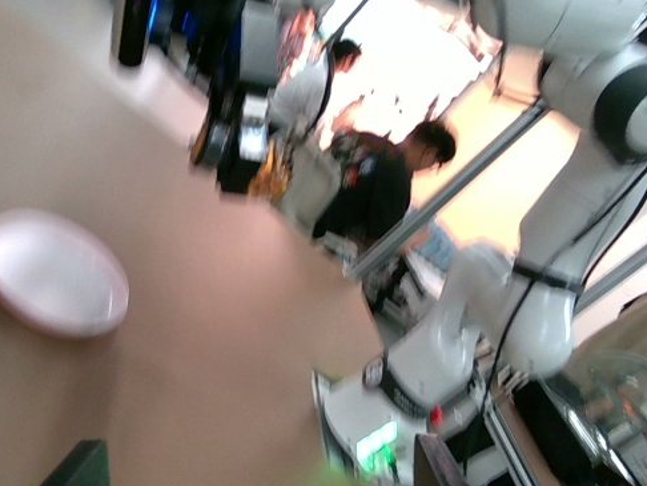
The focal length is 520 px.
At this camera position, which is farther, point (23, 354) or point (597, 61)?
point (597, 61)

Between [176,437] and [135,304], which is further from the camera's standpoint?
[135,304]

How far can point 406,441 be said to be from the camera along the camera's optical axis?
85.1 centimetres

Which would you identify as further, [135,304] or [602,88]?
[135,304]

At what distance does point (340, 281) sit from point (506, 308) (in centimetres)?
76.2

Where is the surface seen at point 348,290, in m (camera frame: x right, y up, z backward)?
(0.068, -0.137, -1.475)

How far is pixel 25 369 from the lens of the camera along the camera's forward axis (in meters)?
0.522

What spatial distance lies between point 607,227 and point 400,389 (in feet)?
1.267

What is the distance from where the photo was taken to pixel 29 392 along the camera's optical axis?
0.508 m

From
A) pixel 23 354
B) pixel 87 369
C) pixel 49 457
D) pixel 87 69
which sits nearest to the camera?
pixel 49 457

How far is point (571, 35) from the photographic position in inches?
21.71

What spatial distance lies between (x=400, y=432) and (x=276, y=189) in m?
0.573

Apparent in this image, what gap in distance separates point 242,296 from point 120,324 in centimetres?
33.3

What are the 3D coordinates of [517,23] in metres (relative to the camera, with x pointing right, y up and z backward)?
(0.196, 0.223, -0.534)

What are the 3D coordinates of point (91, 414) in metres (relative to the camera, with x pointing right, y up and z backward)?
(-0.252, -0.186, -0.542)

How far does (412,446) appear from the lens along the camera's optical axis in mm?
860

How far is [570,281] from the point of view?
0.718m

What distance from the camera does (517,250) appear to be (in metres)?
0.764

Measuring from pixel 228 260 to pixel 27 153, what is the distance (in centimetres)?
41.6

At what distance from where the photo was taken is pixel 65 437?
19.68 inches

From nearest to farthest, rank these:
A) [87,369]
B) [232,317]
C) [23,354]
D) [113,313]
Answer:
[23,354]
[87,369]
[113,313]
[232,317]

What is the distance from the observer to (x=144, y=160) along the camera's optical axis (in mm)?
1112

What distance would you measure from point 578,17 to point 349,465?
69.7cm
